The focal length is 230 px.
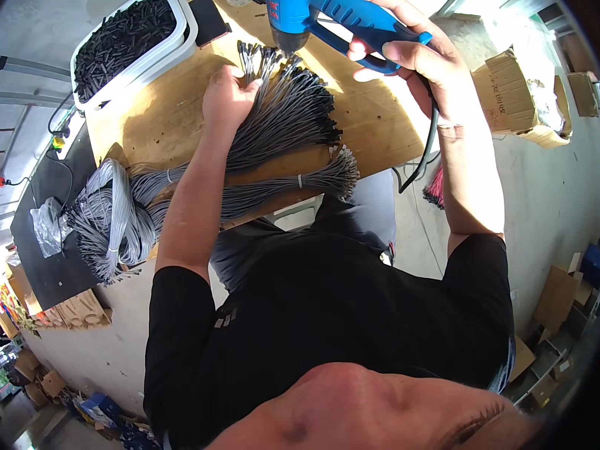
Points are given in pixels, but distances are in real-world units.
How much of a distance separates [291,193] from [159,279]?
28.3cm

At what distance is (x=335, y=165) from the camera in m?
0.41

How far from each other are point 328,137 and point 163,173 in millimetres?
347

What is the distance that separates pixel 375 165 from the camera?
437mm

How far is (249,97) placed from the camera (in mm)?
333

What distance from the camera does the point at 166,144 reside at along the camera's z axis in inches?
16.34

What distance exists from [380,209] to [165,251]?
0.45 meters

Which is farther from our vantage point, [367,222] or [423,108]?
[367,222]

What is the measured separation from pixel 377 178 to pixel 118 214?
586 mm

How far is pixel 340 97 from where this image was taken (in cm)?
39.7

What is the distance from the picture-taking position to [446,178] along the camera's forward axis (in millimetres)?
270

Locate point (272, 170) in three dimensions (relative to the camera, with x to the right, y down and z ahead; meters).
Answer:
(-0.053, -0.107, 0.442)

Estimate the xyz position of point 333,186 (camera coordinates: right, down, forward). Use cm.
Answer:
(6.3, -7.1, 42.8)

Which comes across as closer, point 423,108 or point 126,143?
point 423,108

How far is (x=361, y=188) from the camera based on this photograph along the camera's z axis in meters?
0.52

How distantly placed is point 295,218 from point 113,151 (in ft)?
2.90

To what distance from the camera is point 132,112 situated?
38.6 cm

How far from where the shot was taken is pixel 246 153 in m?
0.42

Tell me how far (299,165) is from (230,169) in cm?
13.7

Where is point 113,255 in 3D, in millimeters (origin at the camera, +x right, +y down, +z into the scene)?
(-444, 82, 417)
